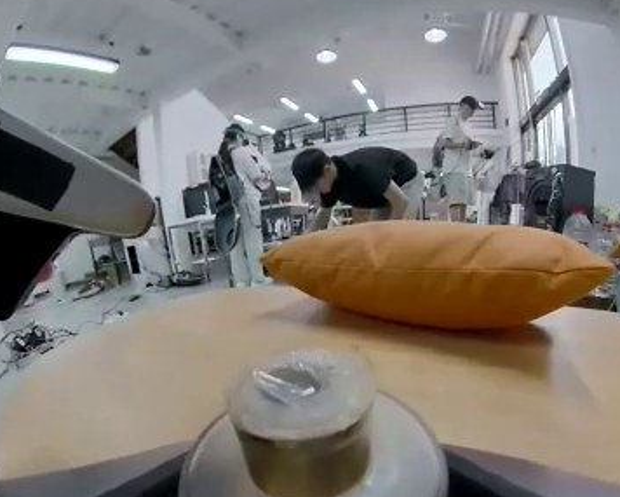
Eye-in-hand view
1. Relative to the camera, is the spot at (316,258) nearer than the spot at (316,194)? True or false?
true
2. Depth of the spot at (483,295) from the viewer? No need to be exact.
0.2 m
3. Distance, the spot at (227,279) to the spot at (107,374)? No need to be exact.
2.8 m
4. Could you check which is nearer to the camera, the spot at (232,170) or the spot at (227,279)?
the spot at (232,170)
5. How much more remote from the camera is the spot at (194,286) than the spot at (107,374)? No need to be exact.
2.6 m
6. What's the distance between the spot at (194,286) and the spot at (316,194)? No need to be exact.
2.0 m
